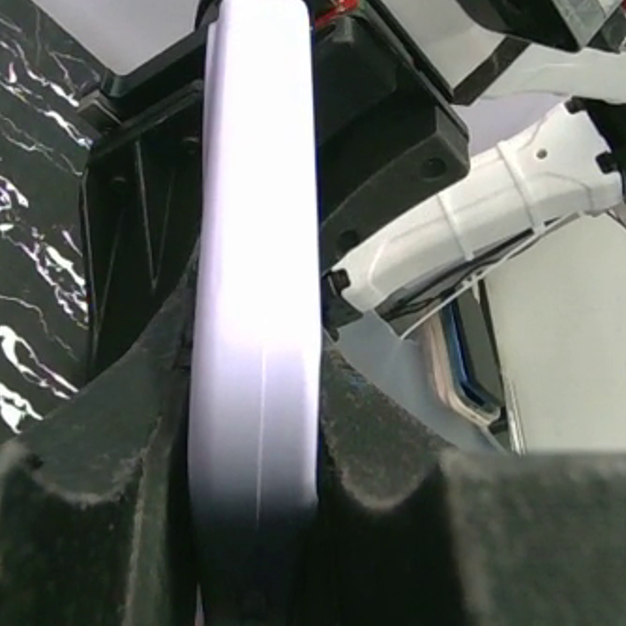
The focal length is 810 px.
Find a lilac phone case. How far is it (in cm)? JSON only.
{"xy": [253, 220], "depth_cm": 8.2}
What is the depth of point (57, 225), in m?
0.60
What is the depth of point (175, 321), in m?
0.12
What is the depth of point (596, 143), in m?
0.51
